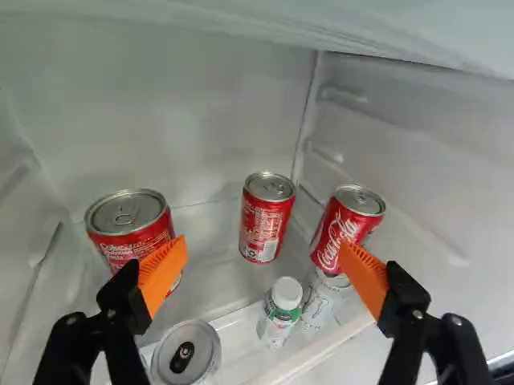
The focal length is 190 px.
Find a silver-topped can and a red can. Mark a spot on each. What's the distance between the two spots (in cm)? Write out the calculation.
Silver-topped can: at (185, 353), depth ≈ 17.5 cm
Red can: at (264, 217), depth ≈ 18.5 cm
Offset in the image plane ≈ 14.4 cm
Depth offset = 18.5 - 17.5 = 1.0 cm
Total distance = sqrt(offset in the image plane^2 + depth offset^2) = sqrt(14.4^2 + 1.0^2) = 14.4 cm
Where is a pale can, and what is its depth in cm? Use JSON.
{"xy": [321, 303], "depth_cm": 27.2}
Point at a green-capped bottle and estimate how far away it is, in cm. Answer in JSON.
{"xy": [278, 314], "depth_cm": 25.3}
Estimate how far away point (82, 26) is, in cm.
17.7
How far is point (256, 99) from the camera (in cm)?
28.5
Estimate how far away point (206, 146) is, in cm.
29.2
